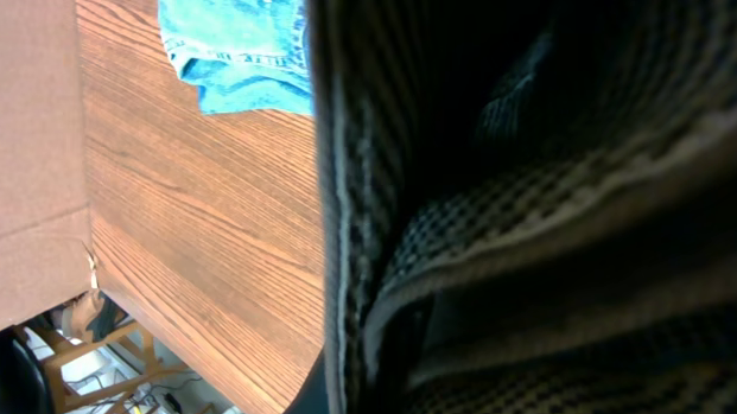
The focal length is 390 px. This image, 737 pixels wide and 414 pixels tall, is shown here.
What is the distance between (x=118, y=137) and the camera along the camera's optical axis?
1.517 ft

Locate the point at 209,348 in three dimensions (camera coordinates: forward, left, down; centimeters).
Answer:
(49.1, 20.4, 18.1)

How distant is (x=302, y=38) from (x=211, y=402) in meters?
2.30

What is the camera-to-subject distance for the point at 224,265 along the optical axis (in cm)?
42.8

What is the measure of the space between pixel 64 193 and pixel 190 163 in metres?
0.25

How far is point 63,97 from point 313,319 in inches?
16.23

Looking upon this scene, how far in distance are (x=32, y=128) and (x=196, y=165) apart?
0.756ft

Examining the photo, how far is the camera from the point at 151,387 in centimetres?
233.9

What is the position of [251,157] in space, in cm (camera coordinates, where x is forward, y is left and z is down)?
(36.2, 11.0, -4.7)

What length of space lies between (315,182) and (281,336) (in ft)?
0.61

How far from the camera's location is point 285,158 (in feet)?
1.12

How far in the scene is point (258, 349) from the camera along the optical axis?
0.44m

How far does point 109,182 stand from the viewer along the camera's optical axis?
0.50 metres

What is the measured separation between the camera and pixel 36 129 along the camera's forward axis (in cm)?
45.9

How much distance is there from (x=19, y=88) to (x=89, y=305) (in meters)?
1.27

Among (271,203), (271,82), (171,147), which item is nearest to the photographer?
(271,82)

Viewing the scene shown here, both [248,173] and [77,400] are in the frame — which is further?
[77,400]

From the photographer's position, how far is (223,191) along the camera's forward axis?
0.40 metres

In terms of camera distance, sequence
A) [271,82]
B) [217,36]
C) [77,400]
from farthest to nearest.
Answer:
1. [77,400]
2. [271,82]
3. [217,36]

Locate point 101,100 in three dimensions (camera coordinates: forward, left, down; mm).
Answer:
(458, 320, -128)

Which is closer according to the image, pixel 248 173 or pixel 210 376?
pixel 248 173

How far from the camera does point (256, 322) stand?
16.79 inches

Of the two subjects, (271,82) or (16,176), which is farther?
(16,176)
